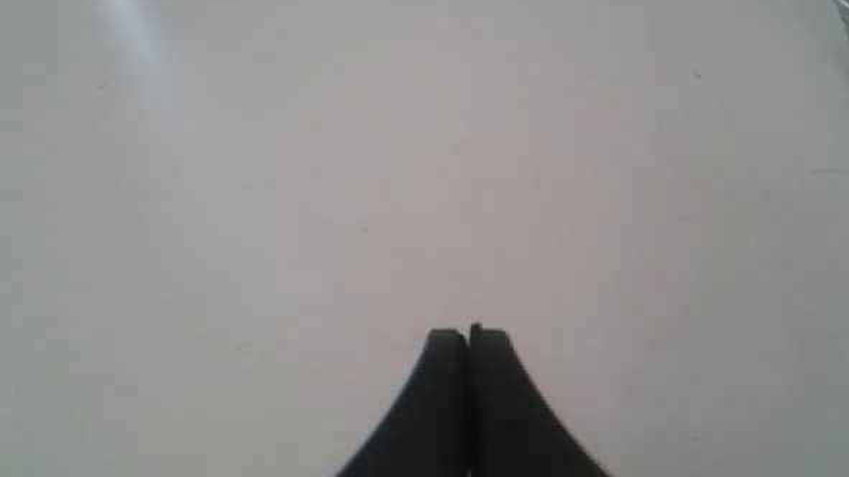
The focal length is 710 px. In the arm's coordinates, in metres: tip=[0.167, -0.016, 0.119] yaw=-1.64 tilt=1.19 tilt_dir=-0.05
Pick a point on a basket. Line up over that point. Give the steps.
Basket: at (848, 3)
Where the gripper would land: below the image
Gap right in the image ≈ 0.173 m
Gap up in the image ≈ 0.228 m
Image right, in the arm's axes = (cos(yaw), sin(yaw)) = (cos(-1.64), sin(-1.64)) = (-0.069, -0.998)
Image up, in the arm's axes = (-sin(yaw), cos(yaw)) = (0.998, -0.069)
Move = gap right · image right + gap up · image up = 0.173 · (-0.069, -0.998) + 0.228 · (0.998, -0.069) = (0.216, -0.188) m
Target = tip + move = (0.167, -0.016) + (0.216, -0.188) = (0.383, -0.204) m
Distance to move = √(0.216² + (-0.188)²) = 0.286 m
Lined up before moving (within 0.02 m)? 0.286 ≥ 0.02, so no
